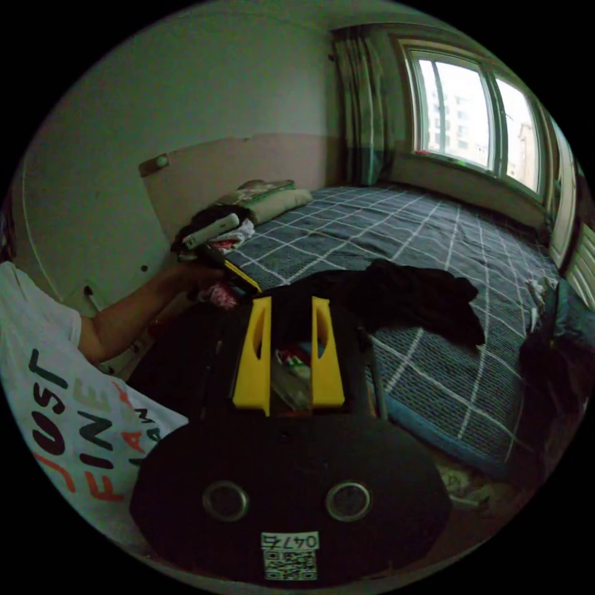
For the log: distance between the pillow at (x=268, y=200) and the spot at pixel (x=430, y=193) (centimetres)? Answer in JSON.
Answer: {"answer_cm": 177.6}
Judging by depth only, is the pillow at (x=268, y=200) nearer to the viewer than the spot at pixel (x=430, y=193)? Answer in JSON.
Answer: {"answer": true}
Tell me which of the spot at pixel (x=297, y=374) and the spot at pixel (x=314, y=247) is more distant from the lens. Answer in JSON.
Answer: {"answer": "spot at pixel (x=314, y=247)"}
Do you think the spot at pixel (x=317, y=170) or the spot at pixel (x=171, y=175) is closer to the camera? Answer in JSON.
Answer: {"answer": "spot at pixel (x=171, y=175)"}
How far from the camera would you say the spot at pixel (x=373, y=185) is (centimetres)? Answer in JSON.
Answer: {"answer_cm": 162.4}
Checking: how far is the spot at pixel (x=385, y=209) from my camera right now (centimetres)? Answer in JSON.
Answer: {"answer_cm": 100.4}
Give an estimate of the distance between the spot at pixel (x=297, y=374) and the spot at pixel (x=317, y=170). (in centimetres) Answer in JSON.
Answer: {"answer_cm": 197.2}
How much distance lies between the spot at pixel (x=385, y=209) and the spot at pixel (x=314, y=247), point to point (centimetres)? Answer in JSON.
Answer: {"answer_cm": 72.6}
